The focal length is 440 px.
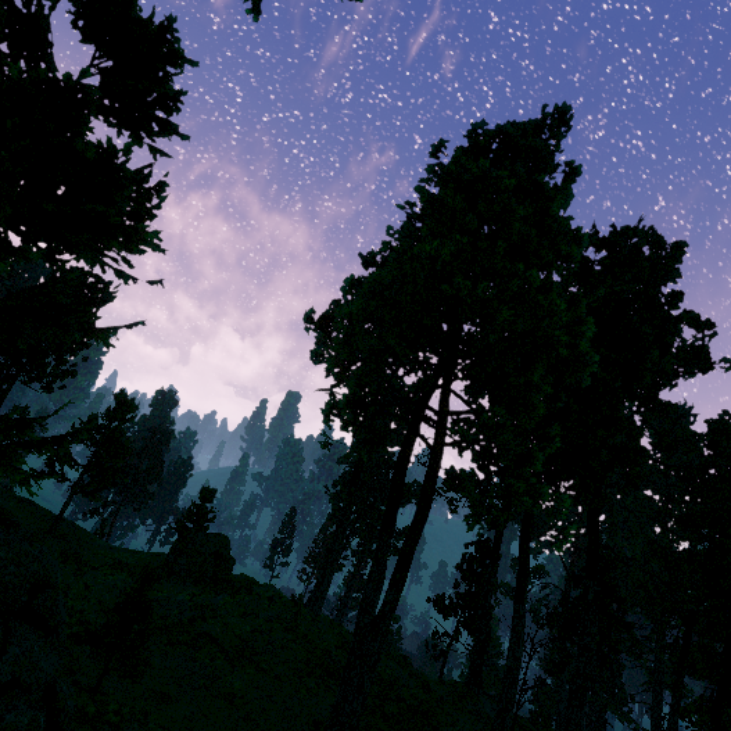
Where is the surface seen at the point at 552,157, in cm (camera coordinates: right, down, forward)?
(965, -1079, 2297)

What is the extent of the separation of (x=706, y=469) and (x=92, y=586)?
183 feet

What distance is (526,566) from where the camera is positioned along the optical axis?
22.2 metres

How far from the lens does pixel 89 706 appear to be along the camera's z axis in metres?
10.0

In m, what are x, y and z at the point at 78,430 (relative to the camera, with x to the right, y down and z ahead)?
(-6.08, 1.37, 9.34)

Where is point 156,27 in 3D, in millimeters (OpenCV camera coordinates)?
(-4727, -7624, 9873)

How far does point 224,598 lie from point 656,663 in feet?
248

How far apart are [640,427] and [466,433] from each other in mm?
16420

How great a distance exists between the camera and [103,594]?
26555mm

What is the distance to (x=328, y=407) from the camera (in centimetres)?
2203

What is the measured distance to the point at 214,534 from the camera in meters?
34.2

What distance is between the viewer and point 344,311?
560 inches

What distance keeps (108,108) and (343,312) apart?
26.1 ft

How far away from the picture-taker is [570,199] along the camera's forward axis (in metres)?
22.7

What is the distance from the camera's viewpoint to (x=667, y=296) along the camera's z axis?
1528 inches

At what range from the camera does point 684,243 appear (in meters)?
40.8
